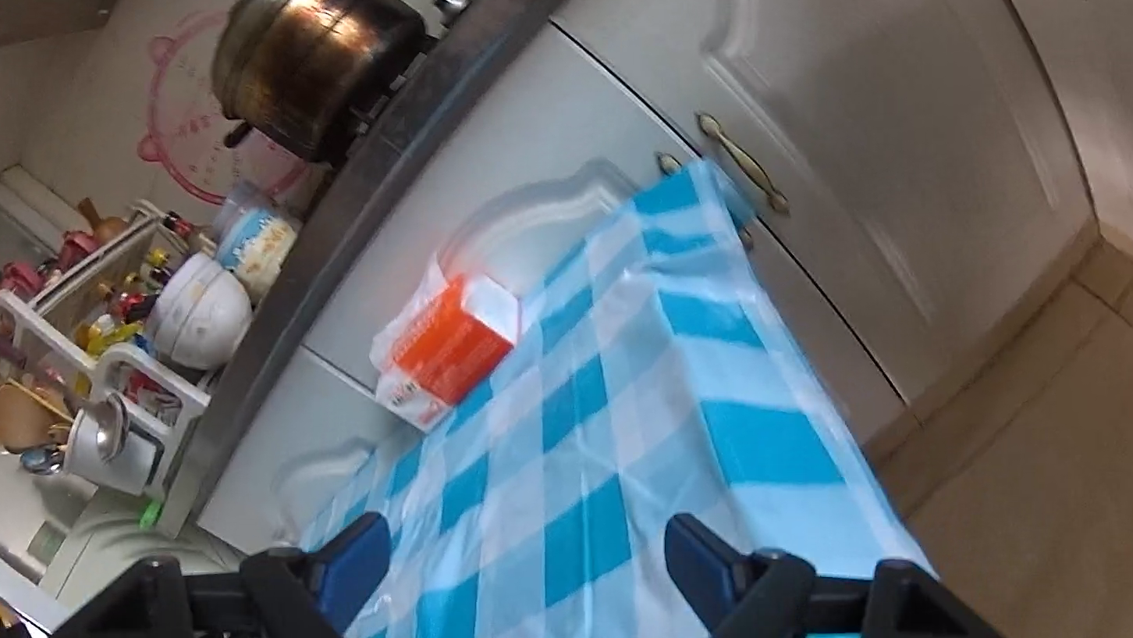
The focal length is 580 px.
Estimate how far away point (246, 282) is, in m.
0.703
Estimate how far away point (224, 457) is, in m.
0.686
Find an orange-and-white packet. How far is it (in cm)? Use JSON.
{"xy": [456, 328], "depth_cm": 48.5}
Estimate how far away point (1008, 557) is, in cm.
50.2
